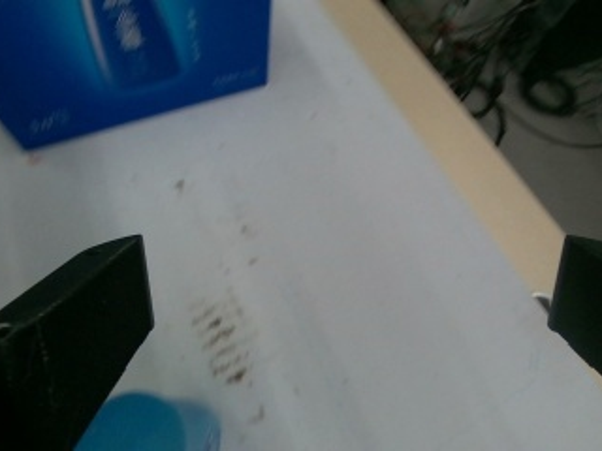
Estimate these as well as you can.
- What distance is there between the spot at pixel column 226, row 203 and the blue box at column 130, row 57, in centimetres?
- About 14.6 centimeters.
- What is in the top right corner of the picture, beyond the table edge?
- A tangle of dark cables
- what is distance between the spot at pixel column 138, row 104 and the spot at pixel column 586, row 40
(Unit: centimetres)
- About 159.6 centimeters.
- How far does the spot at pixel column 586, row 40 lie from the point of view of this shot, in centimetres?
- About 137.6 centimeters.
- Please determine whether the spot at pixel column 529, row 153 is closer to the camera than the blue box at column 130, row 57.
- No.
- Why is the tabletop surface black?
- The tabletop surface isn't black; it is white or pale grey with some dark marks.
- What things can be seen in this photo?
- Box, tabletop, bottle-cap-like object, cables, gripper fingers
